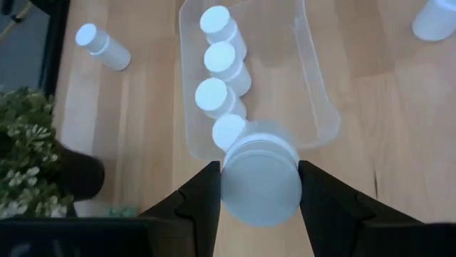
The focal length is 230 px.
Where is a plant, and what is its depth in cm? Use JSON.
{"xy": [32, 198], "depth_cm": 19.7}
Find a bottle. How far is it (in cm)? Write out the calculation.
Location: (94, 39)
Edge pixels: (95, 57), (111, 37)
Span in the image = √((111 − 95)² + (57 − 37)²) = 26 px
Physical span ≈ 3.8 cm
Depth = focal length × physical span / span in the image = 230 × 3.8 / 26 = 33.6 cm
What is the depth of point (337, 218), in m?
0.064
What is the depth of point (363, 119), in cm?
26.5
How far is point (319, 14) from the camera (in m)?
0.313
